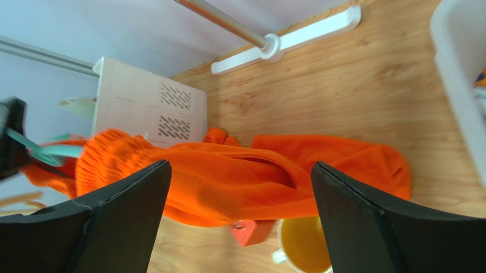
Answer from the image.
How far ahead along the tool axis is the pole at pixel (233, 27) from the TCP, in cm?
34.8 centimetres
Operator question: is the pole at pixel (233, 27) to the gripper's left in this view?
Yep
